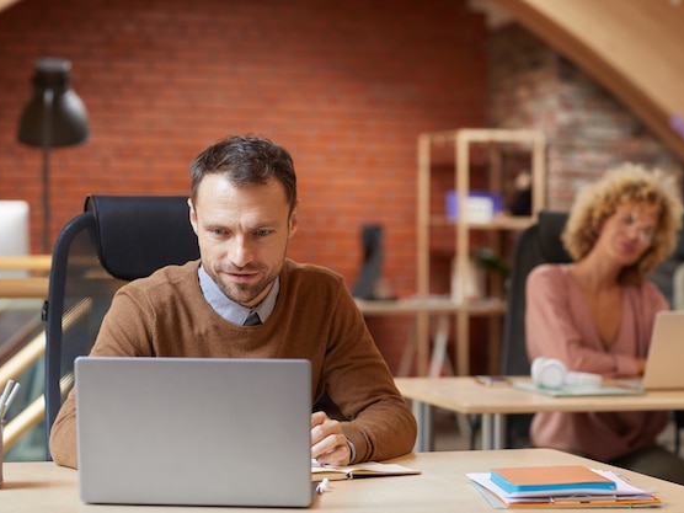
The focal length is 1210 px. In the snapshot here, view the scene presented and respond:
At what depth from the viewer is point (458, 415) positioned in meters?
7.18

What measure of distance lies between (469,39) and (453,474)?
6156 millimetres

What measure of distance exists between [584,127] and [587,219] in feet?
11.8

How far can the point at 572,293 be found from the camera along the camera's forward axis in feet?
11.1

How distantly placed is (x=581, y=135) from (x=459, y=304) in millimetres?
1189

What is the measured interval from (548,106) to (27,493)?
566 cm

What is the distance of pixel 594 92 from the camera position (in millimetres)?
6904

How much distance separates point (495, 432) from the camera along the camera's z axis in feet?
9.79

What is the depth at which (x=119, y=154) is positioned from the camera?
717cm

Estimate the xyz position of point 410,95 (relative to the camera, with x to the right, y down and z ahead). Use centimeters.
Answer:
(43, -101, 759)

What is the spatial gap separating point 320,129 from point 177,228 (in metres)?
5.23

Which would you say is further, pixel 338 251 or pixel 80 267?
pixel 338 251

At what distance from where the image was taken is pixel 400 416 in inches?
78.3

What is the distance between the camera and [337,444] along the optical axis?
1.82 metres

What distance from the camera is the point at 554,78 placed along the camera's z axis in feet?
22.5

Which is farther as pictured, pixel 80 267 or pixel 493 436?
pixel 493 436

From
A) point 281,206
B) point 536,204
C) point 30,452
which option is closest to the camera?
point 281,206

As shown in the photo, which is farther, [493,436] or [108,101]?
[108,101]

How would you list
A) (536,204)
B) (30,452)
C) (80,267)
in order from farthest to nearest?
(536,204) → (30,452) → (80,267)

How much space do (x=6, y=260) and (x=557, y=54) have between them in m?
3.72

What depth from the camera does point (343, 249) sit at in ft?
24.6

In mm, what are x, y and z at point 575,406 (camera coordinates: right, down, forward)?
(541, 348, 2806)

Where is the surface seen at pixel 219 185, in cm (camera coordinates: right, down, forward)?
(-19, -11, 186)
